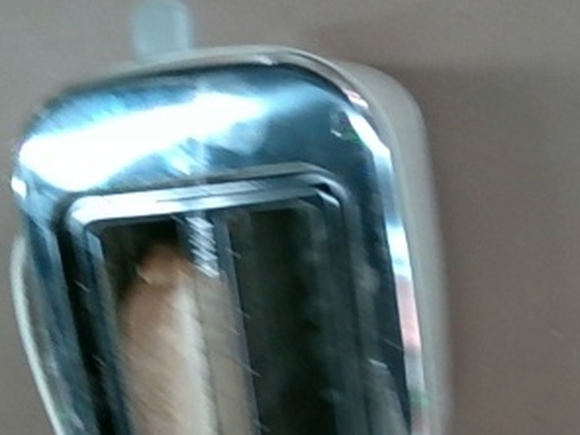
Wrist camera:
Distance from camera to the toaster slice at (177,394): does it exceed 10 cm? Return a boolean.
True
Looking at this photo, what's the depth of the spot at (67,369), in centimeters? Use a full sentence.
From where the picture was taken, the spot at (67,369) is about 30.5 cm away.
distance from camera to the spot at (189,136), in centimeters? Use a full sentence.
The spot at (189,136) is at a depth of 28.0 cm.
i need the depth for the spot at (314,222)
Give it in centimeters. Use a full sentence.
The depth of the spot at (314,222) is 28.1 cm.
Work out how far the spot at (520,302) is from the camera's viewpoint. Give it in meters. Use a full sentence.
From the viewpoint of this photo, the spot at (520,302) is 0.447 m away.
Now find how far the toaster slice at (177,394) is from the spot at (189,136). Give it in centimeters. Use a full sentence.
In the real scene, the spot at (189,136) and the toaster slice at (177,394) are separated by 9.6 cm, point to point.
